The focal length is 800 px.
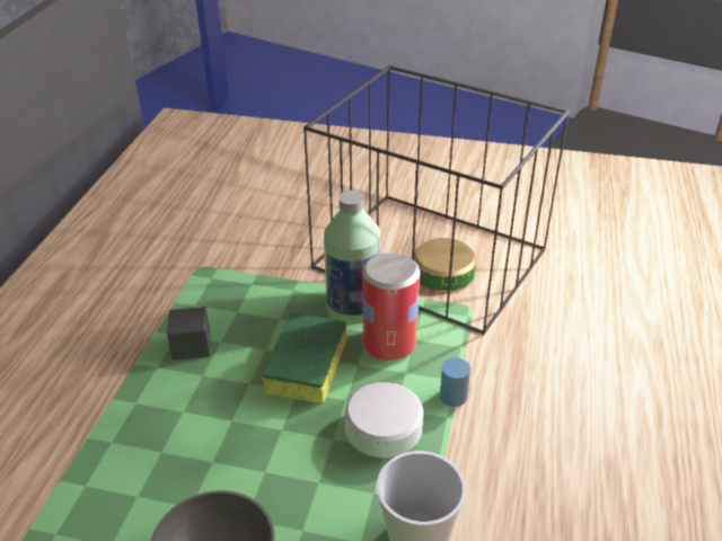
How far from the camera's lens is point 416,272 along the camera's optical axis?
0.914 m

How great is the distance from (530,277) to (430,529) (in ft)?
1.574

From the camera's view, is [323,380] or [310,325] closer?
[323,380]

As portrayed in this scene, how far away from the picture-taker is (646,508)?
0.806 m

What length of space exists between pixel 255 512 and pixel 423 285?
0.416m

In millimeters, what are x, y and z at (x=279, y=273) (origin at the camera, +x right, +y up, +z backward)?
(-114, -4, -1109)

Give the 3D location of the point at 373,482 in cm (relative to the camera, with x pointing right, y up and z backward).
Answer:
(1.4, -22.2, -83.2)

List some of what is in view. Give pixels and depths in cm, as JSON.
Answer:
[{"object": "bottle", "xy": [349, 256], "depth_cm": 95.6}, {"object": "can", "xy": [384, 419], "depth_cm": 85.4}, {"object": "cup", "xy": [420, 496], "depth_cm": 78.8}]

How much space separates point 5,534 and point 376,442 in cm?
37.9

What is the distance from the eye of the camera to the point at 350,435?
861 millimetres

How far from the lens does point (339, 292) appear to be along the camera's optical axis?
997 mm

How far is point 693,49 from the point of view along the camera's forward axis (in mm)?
2234

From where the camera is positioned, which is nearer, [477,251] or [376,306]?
[376,306]

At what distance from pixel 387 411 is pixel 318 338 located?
14.3 cm

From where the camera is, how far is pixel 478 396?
0.927 m

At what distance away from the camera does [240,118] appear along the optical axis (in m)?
1.466

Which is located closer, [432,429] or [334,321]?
[432,429]

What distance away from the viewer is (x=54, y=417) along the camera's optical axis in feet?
2.969
